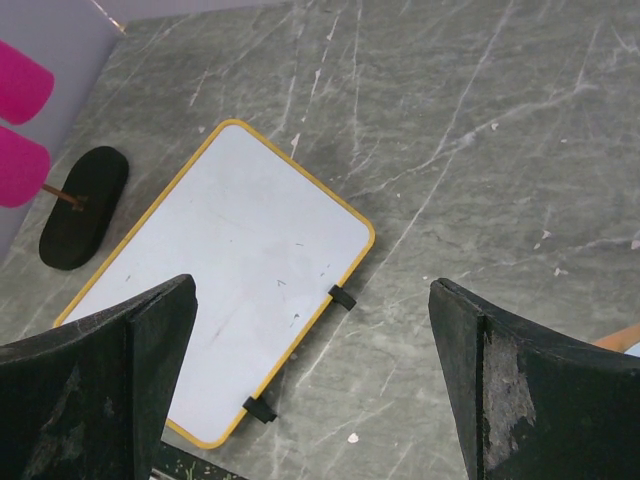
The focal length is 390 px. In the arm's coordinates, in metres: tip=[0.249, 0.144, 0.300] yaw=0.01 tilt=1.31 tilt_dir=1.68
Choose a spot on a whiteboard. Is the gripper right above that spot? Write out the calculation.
Whiteboard: pixel (265, 240)
Going straight down, the gripper lands at: (421, 360)
Offset right in the picture ≈ -0.144 m
Offset up in the picture ≈ 0.120 m
Picture right, in the arm's axes = (cos(yaw), sin(yaw)) = (cos(0.01), sin(0.01)) = (1.000, 0.010)
Picture up, in the arm's axes = (-sin(yaw), cos(yaw)) = (-0.010, 1.000)
Move = offset right × picture right + offset up × picture up = -0.144 × (1.000, 0.010) + 0.120 × (-0.010, 1.000) = (-0.145, 0.119) m
New position = tip + move = (0.249, 0.144) + (-0.145, 0.119) = (0.104, 0.263) m
Length of the move = √((-0.145)² + 0.119²) = 0.188 m
Lined up (within 0.02 m)? 0.188 ≥ 0.02, so no
